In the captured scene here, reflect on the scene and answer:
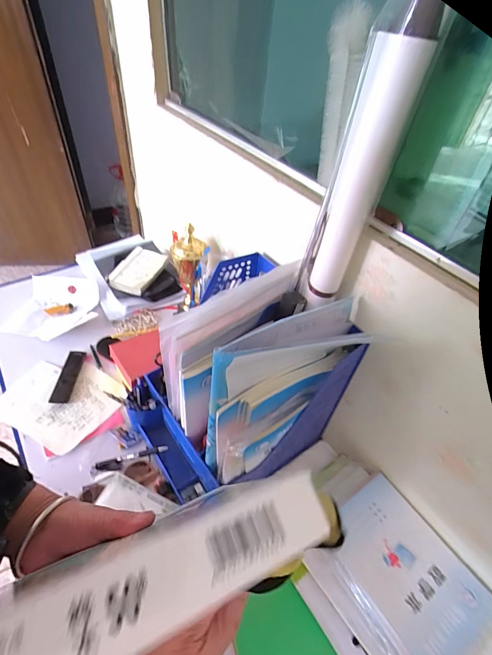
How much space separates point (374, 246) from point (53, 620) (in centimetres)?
43.4

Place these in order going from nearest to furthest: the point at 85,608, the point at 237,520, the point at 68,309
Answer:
the point at 85,608, the point at 237,520, the point at 68,309

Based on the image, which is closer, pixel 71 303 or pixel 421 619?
pixel 421 619

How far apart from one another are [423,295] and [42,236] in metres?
1.776

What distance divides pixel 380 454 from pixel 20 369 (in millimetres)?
744

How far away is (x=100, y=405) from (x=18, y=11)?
1.220 metres

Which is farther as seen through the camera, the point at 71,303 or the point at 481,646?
the point at 71,303

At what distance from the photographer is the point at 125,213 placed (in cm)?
185.2

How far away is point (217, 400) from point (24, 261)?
1.731 metres

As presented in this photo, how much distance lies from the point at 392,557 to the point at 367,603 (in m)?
0.070

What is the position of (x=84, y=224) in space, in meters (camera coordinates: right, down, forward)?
(-0.790, -0.505, 1.635)

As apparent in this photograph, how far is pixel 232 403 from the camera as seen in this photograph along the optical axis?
0.427m

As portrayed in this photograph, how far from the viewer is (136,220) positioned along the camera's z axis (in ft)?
3.599

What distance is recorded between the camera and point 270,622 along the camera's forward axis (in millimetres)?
470

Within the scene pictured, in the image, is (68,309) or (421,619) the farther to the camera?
(68,309)

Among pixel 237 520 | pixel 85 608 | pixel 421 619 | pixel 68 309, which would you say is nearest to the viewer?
pixel 85 608

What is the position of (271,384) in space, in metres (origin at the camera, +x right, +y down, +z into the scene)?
(0.035, 0.078, 0.451)

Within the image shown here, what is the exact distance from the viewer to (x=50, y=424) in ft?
2.130

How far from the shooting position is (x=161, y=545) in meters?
0.145

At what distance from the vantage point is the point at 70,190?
150.9 centimetres

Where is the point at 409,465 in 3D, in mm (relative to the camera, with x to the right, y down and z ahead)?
(243, 205, 497)

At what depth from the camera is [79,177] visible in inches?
57.38

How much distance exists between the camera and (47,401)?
679 mm
